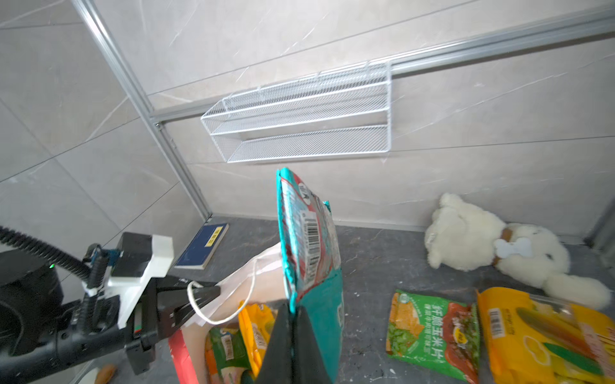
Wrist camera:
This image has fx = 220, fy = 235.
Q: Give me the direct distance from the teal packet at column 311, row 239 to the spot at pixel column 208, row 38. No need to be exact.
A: 25in.
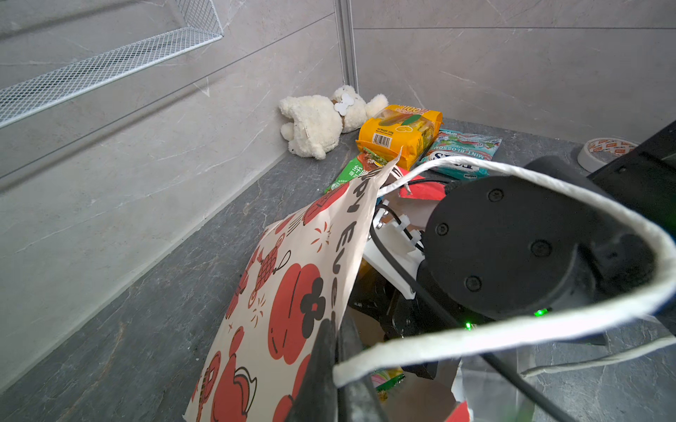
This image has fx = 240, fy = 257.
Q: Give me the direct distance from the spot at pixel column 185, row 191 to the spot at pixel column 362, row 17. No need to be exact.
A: 25in.
